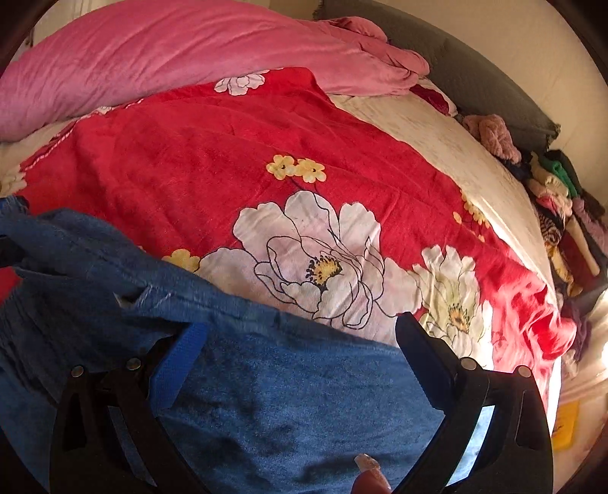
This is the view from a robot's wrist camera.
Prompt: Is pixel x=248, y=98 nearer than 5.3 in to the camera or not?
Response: no

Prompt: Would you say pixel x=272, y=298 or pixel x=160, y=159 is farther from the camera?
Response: Pixel x=160, y=159.

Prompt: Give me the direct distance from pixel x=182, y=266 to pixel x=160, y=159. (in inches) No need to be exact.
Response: I'd say 4 in.

